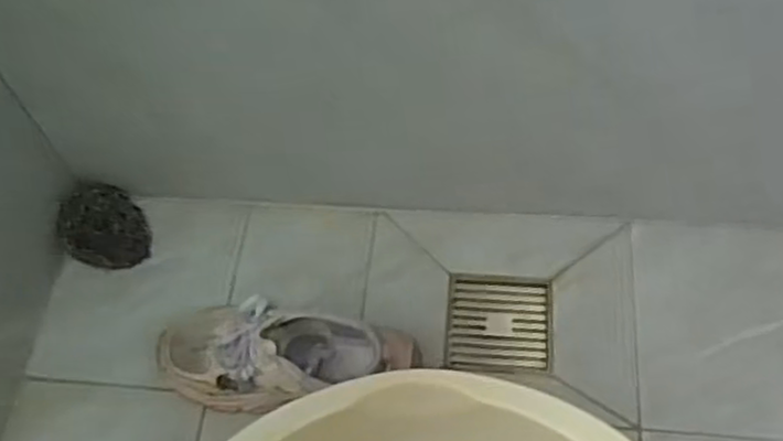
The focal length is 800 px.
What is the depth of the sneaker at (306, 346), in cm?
73.2
